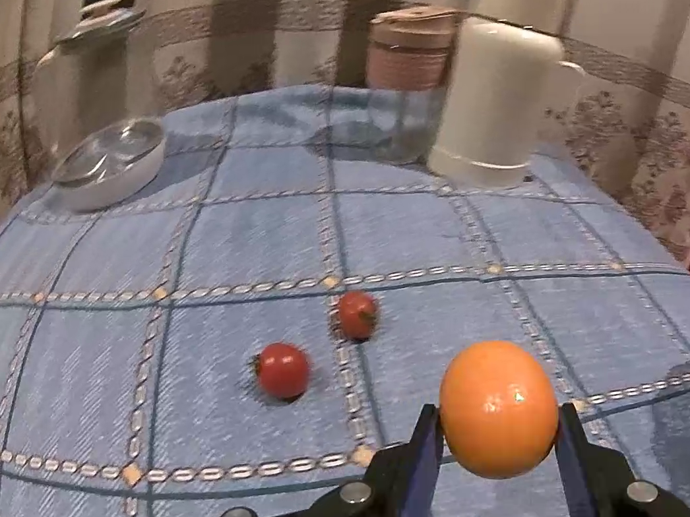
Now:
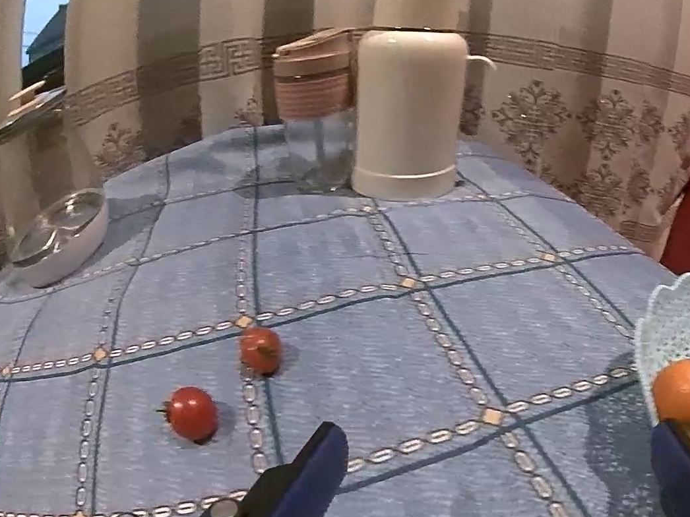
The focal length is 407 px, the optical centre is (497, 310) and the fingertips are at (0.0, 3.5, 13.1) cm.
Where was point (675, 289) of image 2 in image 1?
out of view
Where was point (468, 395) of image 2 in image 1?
[555, 383]
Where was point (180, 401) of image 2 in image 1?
[272, 357]
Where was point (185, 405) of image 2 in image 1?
[277, 361]
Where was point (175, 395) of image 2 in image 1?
[264, 349]
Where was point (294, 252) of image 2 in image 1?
[379, 220]
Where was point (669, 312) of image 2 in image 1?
out of view
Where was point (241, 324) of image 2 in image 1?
[327, 284]
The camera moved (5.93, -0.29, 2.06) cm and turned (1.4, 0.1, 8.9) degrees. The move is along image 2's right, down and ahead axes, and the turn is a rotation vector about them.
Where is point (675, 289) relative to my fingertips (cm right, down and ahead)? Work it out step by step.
In image 1: out of view, so can't triangulate
Estimated depth ~ 24.9 cm
Right of the camera ~ 11.7 cm
Down from the camera ~ -1.4 cm
Offset = (right, down, depth) - fingertips = (11.7, -1.4, 24.9) - (0.0, 3.5, 13.1) = (11.7, -4.9, 11.8) cm
Between the fingers? no
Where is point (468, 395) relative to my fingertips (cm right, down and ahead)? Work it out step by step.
In image 1: (555, 383)
Lens distortion: small
With the camera's turn undone = (555, 383) rotated by (-1.4, -0.1, -8.9) degrees = (566, 383)
Shift in x = 566 - 468 = 98 px
Pixels from centre = 566 - 497 = 69 px
Depth = (focal length * move right - pixels from centre * move ahead) / shift = (407 * 5.93 - 69 * 2.06) / 98 = (2413.51 - 142.14) / 98 = 2271.37 / 98 = 23.2 cm
Right of the camera = (x - centre x) * depth / focal length = (468 - 497) * 23.2 / 407 = -1.7 cm
Down from the camera = (y - centre y) * depth / focal length = (395 - 310) * 23.2 / 407 = 4.8 cm
Offset = (right, down, depth) - fingertips = (-1.7, 4.8, 23.2) - (0.0, 3.5, 13.1) = (-1.7, 1.3, 10.1) cm
Between the fingers? no
